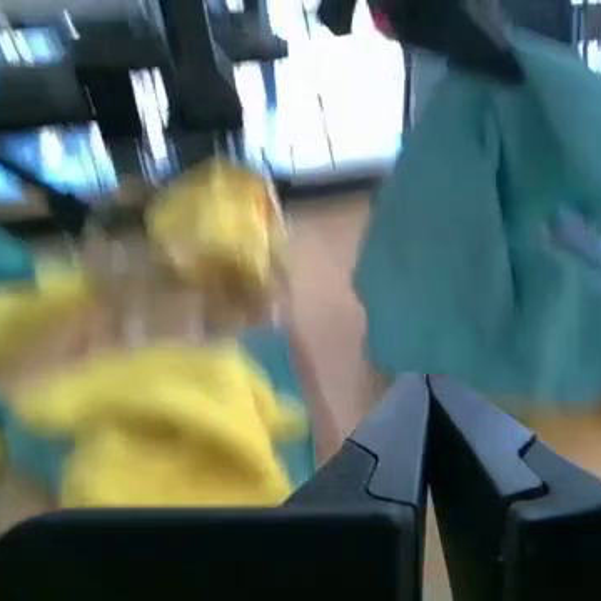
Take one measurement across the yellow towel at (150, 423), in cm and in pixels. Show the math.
Real span: about 16.9 cm
Opposite edges: (24, 425), (304, 422)
Apparent span = sqrt((304 - 24)^2 + (425 - 422)^2) = 280 px
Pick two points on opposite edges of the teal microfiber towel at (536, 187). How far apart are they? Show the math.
Real span: about 22.7 cm
Opposite edges: (492, 393), (567, 47)
Apparent span = sqrt((567 - 492)^2 + (393 - 47)^2) = 354 px
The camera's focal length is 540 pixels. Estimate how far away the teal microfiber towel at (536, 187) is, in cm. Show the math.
Depth = focal length * real span / apparent span = 540 * 22.7 / 354 = 34.6 cm
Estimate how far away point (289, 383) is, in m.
0.42
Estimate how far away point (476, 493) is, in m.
0.07
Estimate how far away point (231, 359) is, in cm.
36.0
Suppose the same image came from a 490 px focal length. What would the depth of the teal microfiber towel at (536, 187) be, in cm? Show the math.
Depth = focal length * real span / apparent span = 490 * 22.7 / 354 = 31.4 cm
